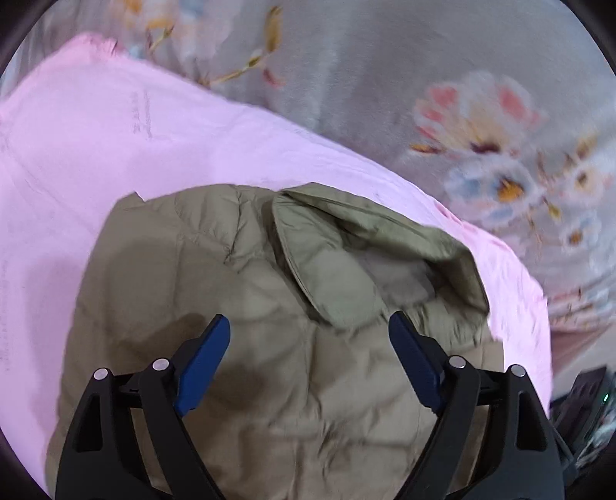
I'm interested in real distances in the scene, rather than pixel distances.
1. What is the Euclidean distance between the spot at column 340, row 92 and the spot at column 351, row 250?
22.6 centimetres
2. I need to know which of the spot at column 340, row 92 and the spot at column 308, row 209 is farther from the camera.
The spot at column 340, row 92
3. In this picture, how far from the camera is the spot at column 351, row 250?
19.6 centimetres
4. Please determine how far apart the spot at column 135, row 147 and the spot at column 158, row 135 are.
3.0 centimetres
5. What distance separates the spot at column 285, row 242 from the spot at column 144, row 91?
27.3 centimetres
